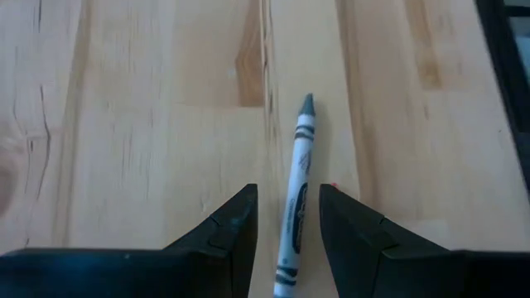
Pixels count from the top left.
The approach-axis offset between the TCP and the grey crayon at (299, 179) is 1 cm.
